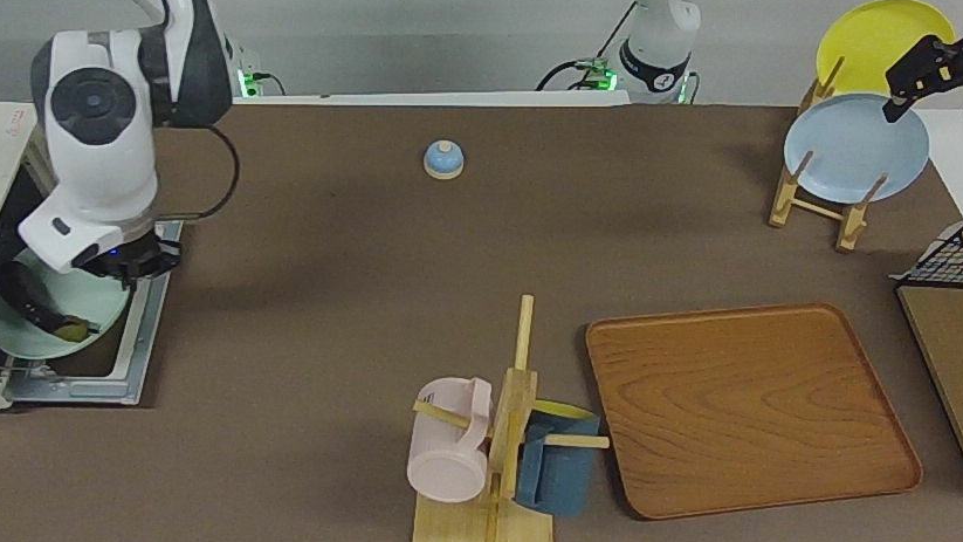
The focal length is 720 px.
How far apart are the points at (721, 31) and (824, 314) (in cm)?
114.8
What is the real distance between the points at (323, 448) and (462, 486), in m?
0.254
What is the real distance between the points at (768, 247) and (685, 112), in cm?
29.2
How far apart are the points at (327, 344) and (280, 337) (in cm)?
6.5
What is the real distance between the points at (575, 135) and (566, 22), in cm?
78.1
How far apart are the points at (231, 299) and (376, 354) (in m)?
0.224
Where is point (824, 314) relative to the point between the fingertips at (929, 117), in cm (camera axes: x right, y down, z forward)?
3.0, 23.2, 25.2
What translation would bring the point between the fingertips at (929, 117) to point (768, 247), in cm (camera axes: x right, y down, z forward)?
-1.9, 13.8, 31.5
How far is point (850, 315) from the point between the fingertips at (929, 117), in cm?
34.8
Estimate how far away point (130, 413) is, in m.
0.910
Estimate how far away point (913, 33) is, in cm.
108.3
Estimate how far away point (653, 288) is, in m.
1.035
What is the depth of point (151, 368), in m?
0.926
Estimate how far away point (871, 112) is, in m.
1.024
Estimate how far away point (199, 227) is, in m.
1.083
